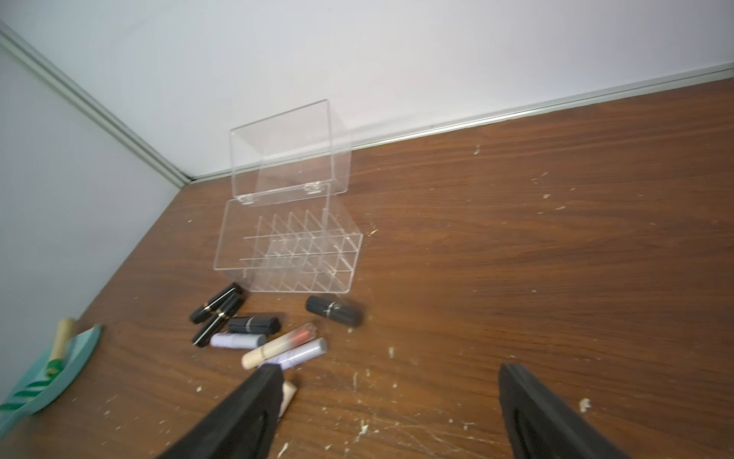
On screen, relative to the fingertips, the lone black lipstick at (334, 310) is higher.
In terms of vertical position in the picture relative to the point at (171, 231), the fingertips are further down.
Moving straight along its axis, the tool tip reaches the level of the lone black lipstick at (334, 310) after 175 mm.
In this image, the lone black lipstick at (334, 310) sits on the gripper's left.
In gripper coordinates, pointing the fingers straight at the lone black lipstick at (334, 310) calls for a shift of 55 mm to the left and 134 mm down.
